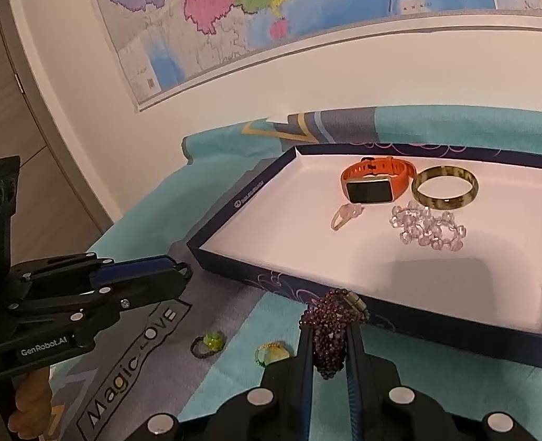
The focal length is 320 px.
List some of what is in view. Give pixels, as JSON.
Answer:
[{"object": "purple beaded bracelet", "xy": [331, 332]}]

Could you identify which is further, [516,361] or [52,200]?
[52,200]

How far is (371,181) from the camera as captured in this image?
272 millimetres

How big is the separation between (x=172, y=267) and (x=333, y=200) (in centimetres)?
18.0

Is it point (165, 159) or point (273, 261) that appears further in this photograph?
point (165, 159)

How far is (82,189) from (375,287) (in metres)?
1.474

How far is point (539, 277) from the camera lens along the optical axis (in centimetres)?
15.2

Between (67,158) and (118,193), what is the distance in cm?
32.7

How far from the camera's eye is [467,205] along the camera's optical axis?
233 mm

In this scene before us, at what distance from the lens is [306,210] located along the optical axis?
1.048 feet

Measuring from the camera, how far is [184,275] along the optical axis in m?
0.197

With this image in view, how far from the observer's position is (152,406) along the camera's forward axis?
20.1cm

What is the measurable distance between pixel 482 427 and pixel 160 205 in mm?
520

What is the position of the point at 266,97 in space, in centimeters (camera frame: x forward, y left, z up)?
(48.9, 1.3, 19.6)

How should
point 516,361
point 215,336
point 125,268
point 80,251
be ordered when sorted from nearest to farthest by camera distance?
point 516,361, point 125,268, point 215,336, point 80,251

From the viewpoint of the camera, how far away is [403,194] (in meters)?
0.278

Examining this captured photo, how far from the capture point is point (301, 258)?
0.869ft

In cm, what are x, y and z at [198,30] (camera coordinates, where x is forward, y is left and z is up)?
(47.9, 13.8, 32.8)
